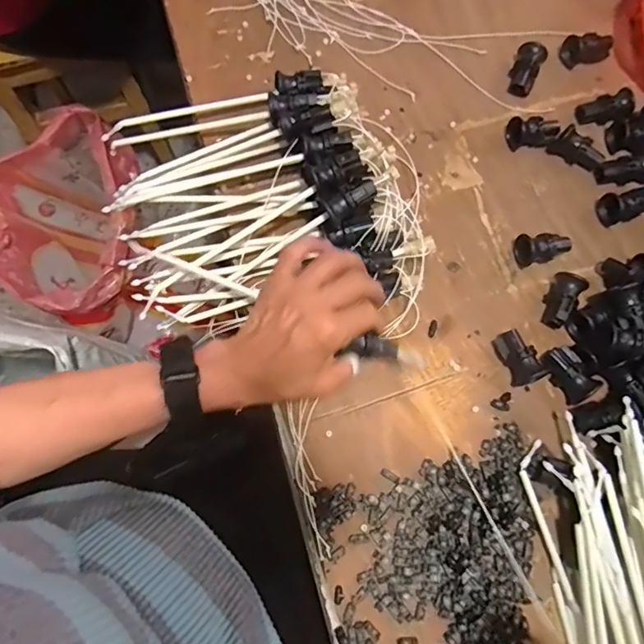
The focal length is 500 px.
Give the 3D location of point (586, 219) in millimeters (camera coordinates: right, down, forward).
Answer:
(256, -99, 484)

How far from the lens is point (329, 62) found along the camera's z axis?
52.1cm

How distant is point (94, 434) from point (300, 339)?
14.6 cm

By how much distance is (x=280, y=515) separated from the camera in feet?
1.51

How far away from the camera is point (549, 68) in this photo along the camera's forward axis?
520mm

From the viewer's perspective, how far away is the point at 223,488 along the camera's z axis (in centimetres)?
46.0

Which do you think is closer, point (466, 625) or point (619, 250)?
point (466, 625)

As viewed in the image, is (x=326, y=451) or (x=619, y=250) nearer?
(x=326, y=451)

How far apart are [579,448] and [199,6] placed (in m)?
0.57

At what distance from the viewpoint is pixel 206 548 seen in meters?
0.39

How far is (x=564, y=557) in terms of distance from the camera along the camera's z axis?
0.39 m

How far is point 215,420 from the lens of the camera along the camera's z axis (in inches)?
13.87

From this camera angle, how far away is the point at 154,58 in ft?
2.64

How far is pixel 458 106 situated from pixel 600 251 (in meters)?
0.20

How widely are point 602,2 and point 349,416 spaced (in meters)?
0.53

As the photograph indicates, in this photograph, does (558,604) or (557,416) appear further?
(557,416)

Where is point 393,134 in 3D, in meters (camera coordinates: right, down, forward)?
(0.071, -0.187, 0.497)

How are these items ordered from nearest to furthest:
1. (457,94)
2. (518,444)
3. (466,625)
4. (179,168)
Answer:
1. (466,625)
2. (518,444)
3. (179,168)
4. (457,94)

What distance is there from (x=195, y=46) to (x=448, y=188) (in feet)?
1.00

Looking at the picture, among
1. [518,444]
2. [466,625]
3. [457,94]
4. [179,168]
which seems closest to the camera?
[466,625]

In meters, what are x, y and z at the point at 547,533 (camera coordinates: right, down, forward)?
(0.179, 0.168, 0.396)

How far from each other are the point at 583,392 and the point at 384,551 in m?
0.21

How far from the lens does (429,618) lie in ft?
1.23
